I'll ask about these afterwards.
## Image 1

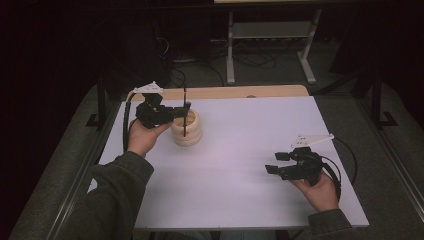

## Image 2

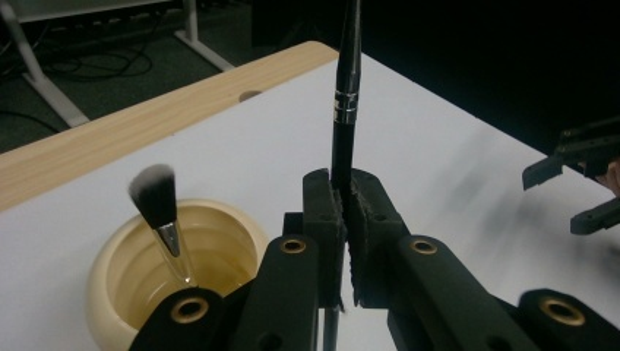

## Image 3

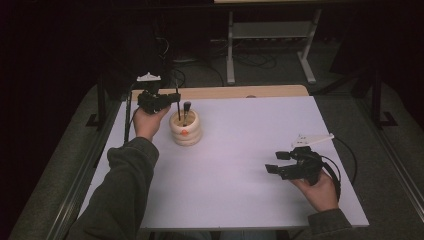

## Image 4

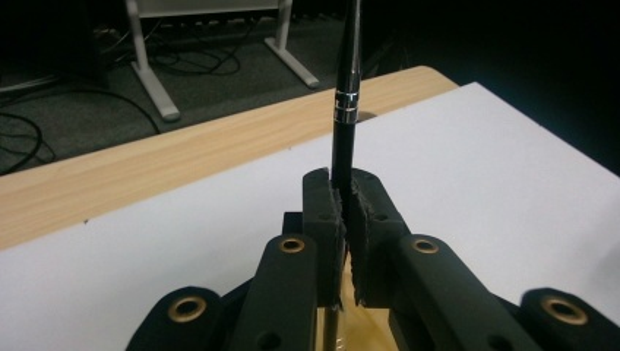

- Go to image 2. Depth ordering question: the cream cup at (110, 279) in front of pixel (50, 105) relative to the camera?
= yes
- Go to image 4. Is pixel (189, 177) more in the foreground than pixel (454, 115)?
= yes
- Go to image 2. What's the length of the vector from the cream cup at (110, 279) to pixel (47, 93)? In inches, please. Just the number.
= 61.3
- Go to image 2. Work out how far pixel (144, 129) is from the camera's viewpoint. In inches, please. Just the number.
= 15.8
